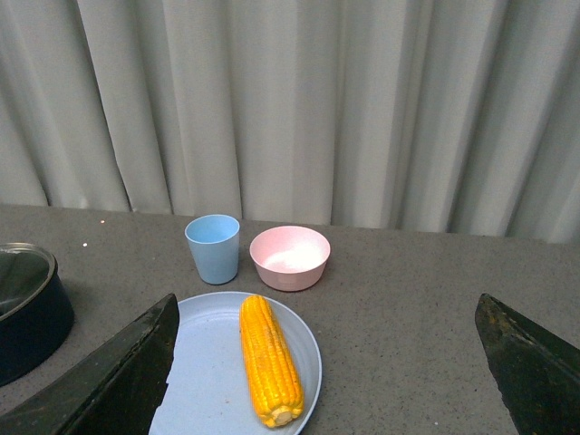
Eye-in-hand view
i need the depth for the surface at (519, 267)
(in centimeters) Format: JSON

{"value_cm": 57.1}

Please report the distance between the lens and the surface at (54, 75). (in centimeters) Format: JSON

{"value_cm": 58.4}

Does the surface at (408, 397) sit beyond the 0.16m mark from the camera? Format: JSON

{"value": true}

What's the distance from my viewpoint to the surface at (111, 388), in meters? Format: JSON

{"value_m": 0.068}

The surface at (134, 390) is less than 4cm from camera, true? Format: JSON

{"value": false}

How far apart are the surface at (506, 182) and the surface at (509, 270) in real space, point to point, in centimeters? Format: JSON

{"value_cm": 15.3}

